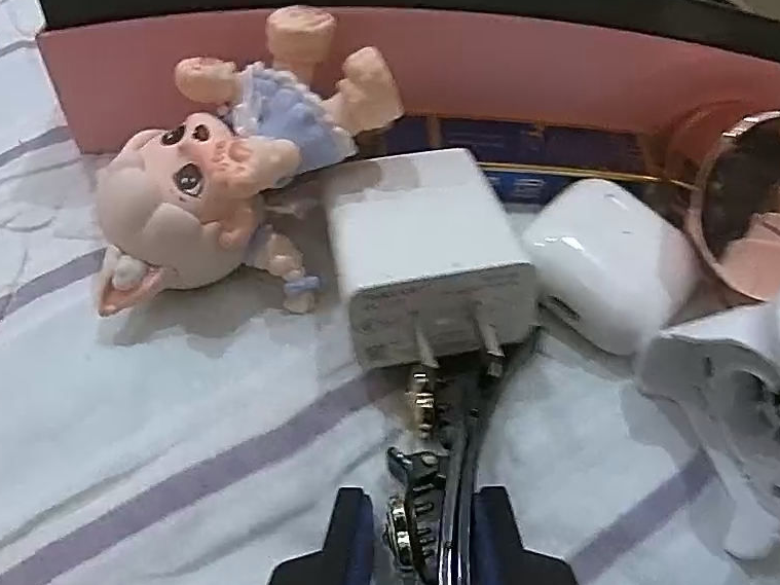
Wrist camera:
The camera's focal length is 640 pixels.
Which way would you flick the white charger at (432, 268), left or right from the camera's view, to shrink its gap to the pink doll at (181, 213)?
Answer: left
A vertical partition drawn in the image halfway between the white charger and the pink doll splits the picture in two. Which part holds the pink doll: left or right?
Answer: left
